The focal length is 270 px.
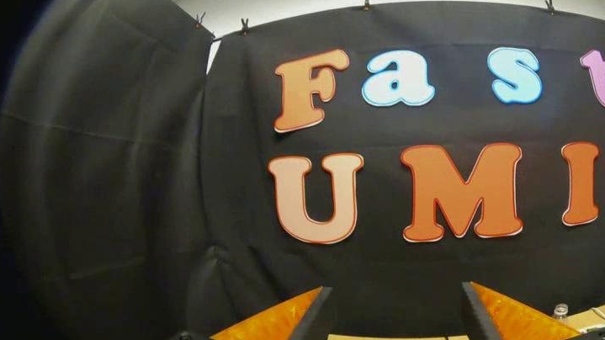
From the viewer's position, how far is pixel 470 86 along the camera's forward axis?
26.54 inches

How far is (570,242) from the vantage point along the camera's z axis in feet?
1.532

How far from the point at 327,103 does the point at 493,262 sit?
75.1cm

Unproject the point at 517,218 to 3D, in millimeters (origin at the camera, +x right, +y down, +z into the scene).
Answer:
(571, 158, 559)

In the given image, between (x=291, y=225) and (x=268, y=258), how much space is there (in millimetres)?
169

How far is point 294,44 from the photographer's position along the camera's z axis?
3.177 feet

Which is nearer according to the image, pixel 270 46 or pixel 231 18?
pixel 270 46

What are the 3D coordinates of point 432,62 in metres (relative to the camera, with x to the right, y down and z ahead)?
(0.389, -0.398, 0.736)

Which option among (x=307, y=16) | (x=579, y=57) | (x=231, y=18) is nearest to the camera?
(x=579, y=57)

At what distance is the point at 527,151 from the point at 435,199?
1.060 ft

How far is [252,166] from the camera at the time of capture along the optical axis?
944 millimetres

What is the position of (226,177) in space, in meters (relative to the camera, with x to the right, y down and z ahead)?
(-0.278, 0.028, 0.958)

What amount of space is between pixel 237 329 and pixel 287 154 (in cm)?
80.0

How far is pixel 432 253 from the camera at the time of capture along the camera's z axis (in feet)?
2.147

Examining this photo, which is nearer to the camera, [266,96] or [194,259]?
[194,259]

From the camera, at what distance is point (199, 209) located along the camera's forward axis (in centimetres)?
89.0

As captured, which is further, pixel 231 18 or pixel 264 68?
pixel 231 18

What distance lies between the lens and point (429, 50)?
0.747m

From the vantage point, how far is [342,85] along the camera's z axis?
0.849 metres

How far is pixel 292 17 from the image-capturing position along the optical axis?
1.022 meters

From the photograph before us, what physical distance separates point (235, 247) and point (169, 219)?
0.849ft

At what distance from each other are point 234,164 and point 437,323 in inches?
34.98

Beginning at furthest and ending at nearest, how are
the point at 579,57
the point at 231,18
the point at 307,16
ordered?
the point at 231,18, the point at 307,16, the point at 579,57
